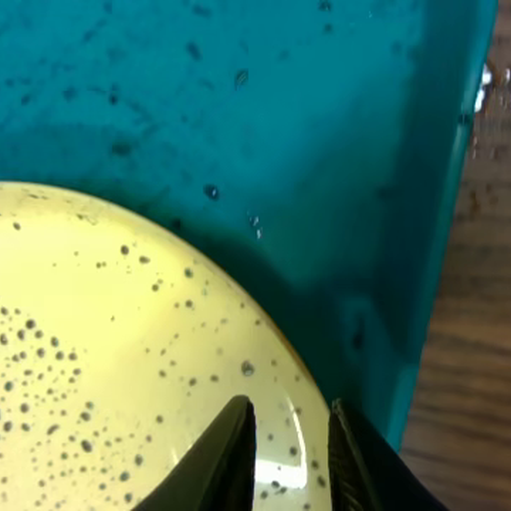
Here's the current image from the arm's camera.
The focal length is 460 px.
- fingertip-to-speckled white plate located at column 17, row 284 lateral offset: left: 0.083 meters
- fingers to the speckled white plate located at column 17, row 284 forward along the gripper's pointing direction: 0.050 meters
